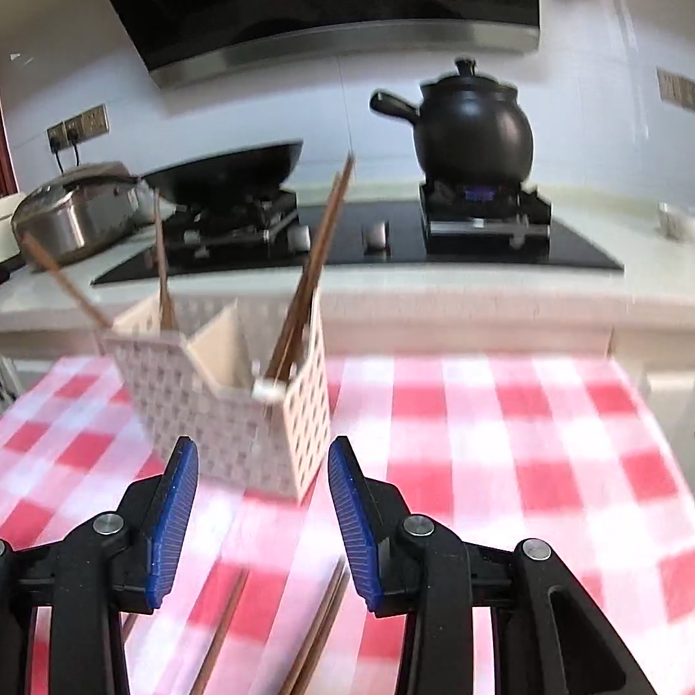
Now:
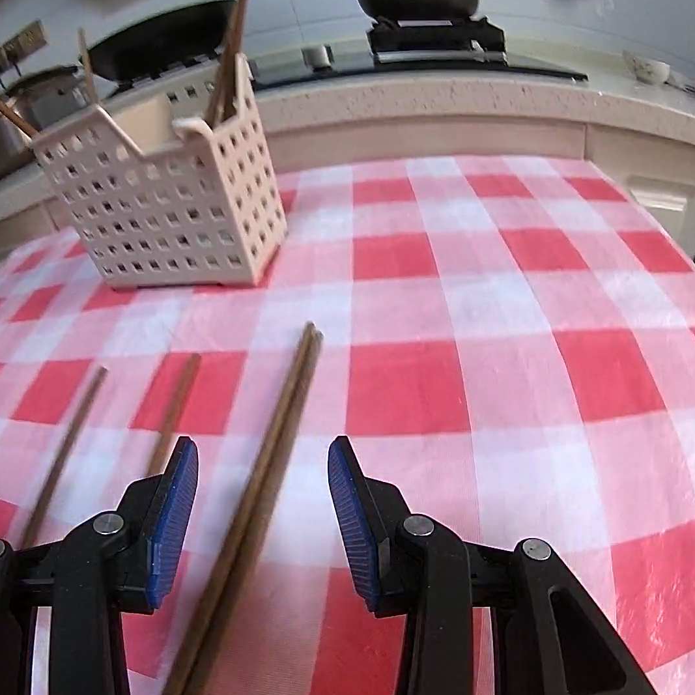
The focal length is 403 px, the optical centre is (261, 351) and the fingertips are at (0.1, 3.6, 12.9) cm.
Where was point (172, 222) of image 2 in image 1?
[234, 439]
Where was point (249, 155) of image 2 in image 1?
[311, 393]
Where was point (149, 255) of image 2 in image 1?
[207, 454]
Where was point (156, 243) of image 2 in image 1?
[215, 449]
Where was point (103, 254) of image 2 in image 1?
[162, 437]
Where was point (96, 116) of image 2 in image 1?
[177, 343]
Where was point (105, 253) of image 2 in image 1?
[164, 437]
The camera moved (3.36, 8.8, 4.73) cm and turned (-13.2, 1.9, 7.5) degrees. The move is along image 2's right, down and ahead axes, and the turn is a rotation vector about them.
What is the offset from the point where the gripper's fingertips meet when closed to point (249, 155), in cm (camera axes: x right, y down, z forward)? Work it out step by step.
Same point in image 1: (311, 393)
Lens distortion: too large to triangulate
Estimated depth ≈ 24.6 cm
Right of the camera ≈ -0.8 cm
Down from the camera ≈ -13.1 cm
Offset = (right, down, depth) - fingertips = (-0.8, -13.1, 24.6) - (0.1, 3.6, 12.9) = (-0.9, -16.7, 11.7) cm
If I closed now, would that point be between the fingertips? no
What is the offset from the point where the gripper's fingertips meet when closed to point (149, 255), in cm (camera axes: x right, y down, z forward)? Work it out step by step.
Same point in image 1: (207, 454)
Lens distortion: too large to triangulate
Estimated depth ≈ 28.1 cm
Right of the camera ≈ -8.2 cm
Down from the camera ≈ -7.0 cm
Offset = (right, down, depth) - fingertips = (-8.2, -7.0, 28.1) - (0.1, 3.6, 12.9) = (-8.3, -10.6, 15.2) cm
If I closed now, would that point be between the fingertips? no
